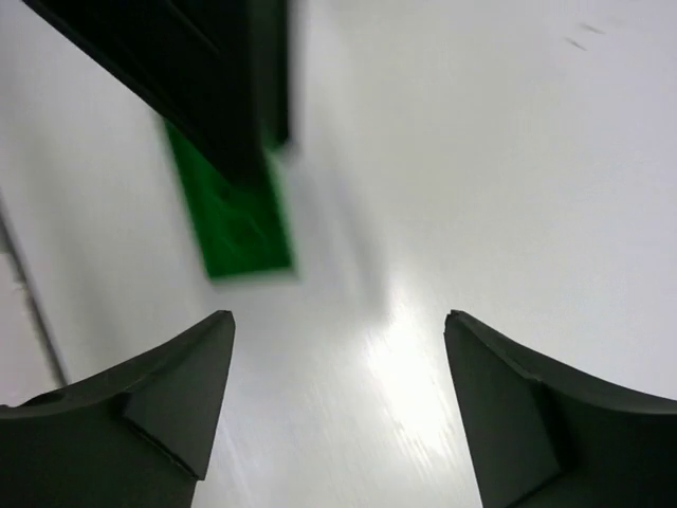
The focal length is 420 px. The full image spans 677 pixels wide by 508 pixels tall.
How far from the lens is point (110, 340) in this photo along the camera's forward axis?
31.7 centimetres

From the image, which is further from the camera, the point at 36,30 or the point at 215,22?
the point at 36,30

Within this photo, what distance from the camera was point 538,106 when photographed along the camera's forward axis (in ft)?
1.070

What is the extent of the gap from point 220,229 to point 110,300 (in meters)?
0.229

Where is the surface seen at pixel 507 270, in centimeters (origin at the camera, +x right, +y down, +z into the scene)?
(12.6, 0.9, 32.6)

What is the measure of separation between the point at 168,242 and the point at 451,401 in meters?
0.251

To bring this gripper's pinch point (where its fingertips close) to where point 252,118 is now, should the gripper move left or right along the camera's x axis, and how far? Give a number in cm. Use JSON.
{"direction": "left", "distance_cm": 2.3}

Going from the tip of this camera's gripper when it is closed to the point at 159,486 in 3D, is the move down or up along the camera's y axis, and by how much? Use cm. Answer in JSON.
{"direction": "down", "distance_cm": 2.7}

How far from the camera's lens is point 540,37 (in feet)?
1.070

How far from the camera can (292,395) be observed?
32.1 cm

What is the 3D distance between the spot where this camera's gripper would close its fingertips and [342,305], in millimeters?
174

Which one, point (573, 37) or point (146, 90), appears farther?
point (573, 37)

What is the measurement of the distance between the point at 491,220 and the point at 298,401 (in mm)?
206

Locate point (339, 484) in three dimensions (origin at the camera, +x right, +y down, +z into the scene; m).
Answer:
(-0.006, 0.175, 0.323)

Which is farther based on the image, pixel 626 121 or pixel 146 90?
pixel 626 121

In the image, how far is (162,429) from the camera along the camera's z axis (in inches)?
3.55

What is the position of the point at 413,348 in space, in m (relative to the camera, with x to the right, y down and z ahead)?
(0.052, 0.070, 0.324)

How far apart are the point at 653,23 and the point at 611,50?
0.039 metres

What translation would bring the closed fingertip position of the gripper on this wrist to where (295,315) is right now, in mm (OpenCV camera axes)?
(-36, 22, 173)

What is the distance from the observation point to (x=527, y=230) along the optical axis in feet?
1.070

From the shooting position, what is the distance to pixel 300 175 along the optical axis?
32.1 cm

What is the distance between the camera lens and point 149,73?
0.359 ft

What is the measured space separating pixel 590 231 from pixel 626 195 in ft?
0.135

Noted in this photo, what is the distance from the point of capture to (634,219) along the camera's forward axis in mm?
328

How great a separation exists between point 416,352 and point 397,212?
0.110 m
